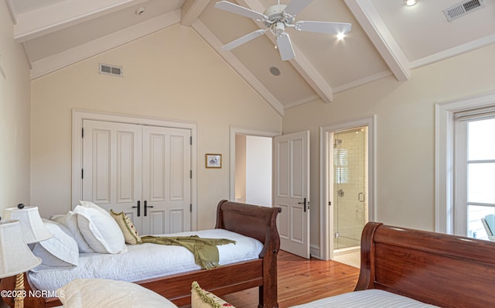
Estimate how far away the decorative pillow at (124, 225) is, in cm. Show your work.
Endpoints: (113, 210), (131, 244)
Actual size ≈ 36.1 cm
Apparent size = √((131 - 113)² + (244 - 210)²) = 38 px
Focal length ≈ 300 px
Depth = focal length · actual size / apparent size = 300 · 36.1 / 38 = 285.0 cm
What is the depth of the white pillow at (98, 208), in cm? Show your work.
Endpoints: (79, 201), (109, 212)
Actual size ≈ 28.0 cm
Apparent size = √((109 - 79)² + (212 - 201)²) = 32 px
Depth = focal length · actual size / apparent size = 300 · 28.0 / 32 = 262.5 cm
